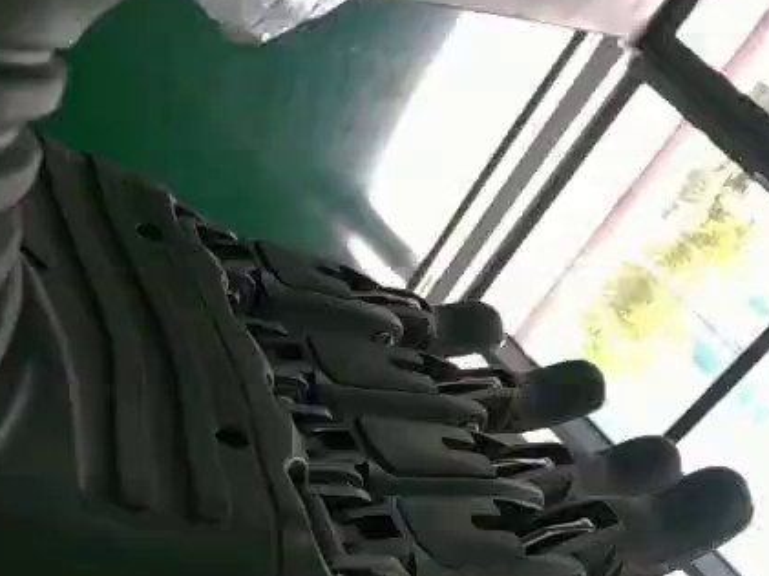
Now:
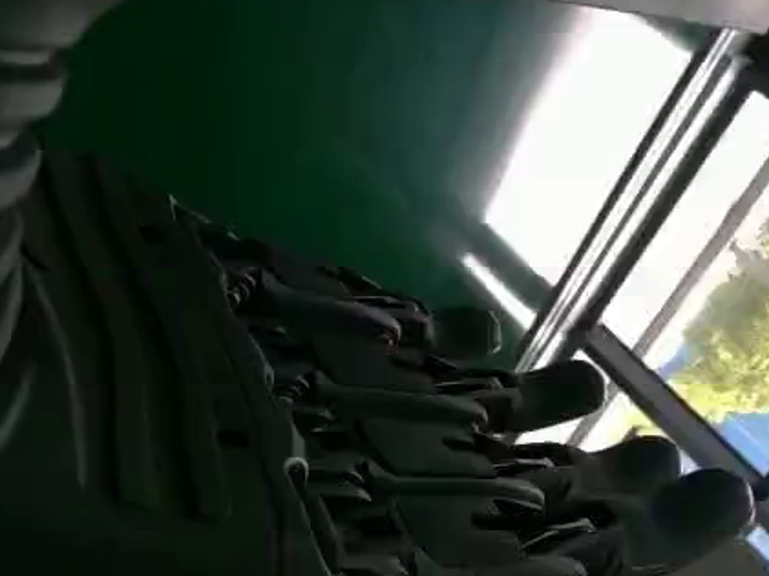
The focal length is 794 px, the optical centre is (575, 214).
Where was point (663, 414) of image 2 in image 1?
hidden
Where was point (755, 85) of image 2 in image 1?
[645, 78]
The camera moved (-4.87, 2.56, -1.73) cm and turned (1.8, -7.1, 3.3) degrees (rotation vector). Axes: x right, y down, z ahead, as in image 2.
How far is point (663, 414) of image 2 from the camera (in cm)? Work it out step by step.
Same point in image 1: hidden, so can't triangulate
Depth ~ 344.1 cm
